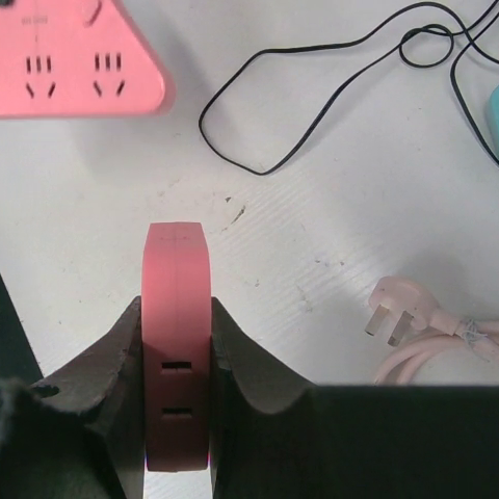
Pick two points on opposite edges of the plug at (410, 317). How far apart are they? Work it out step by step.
Real span ≈ 3.7 cm
Opposite edges: (399, 341), (425, 289)
Apparent span = √((425 − 399)² + (341 − 289)²) = 58 px
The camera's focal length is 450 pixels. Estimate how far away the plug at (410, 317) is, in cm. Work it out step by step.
Distance from the camera = focal length × real span ÷ apparent span = 450 × 3.7 ÷ 58 = 28.7 cm
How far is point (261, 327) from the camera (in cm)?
33.3
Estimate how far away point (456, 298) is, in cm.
28.2
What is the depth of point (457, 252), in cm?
28.5
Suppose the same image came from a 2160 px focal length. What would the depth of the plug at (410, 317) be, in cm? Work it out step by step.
Distance from the camera = focal length × real span ÷ apparent span = 2160 × 3.7 ÷ 58 = 137.8 cm
